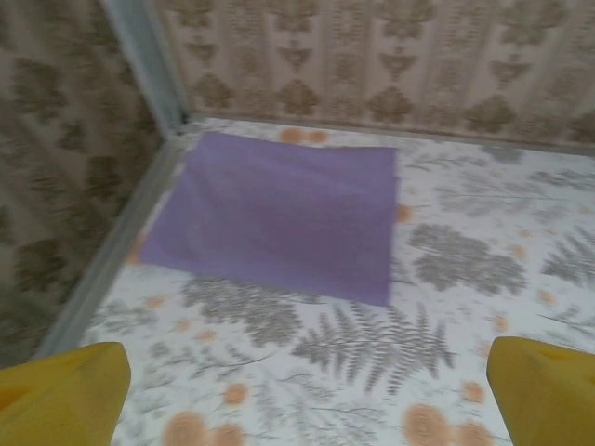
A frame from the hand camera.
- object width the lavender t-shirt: 28.4 centimeters.
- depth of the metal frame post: 52.5 centimeters.
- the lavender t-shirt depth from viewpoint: 44.4 centimeters.
